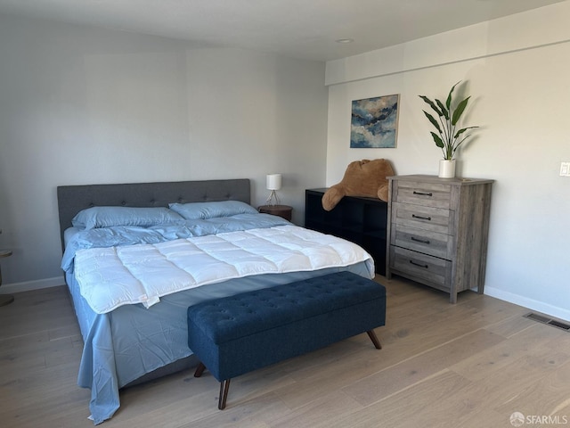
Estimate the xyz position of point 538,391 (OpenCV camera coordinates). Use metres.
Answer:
(1.35, 0.95, 2.08)

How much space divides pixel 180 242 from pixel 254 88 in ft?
7.24

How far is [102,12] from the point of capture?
9.96 feet

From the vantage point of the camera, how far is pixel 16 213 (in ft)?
10.9

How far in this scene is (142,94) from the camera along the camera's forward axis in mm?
3719

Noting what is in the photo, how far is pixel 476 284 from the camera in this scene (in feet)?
11.3

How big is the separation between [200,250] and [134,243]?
0.54 metres

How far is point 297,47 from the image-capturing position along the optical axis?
13.4ft

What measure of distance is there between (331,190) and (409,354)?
2.24 metres

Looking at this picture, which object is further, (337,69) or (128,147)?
(337,69)

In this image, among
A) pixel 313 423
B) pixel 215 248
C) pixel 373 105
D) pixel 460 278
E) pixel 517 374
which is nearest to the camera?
pixel 313 423

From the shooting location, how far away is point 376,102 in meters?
4.31

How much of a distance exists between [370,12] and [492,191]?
177cm

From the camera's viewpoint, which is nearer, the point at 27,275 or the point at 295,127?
the point at 27,275

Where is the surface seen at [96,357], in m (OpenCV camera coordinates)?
(-0.90, 0.68, 1.87)

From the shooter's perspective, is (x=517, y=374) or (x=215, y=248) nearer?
(x=517, y=374)

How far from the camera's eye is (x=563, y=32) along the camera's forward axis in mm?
2730

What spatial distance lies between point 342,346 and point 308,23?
2557 mm

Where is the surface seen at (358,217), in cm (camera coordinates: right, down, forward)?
(83, 4, 439)

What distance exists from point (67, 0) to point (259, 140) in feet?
7.32

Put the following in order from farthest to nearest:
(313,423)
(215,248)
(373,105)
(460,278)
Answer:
(373,105) > (460,278) > (215,248) > (313,423)

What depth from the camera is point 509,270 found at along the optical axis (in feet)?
10.7

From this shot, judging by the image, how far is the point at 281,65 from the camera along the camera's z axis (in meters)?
4.50
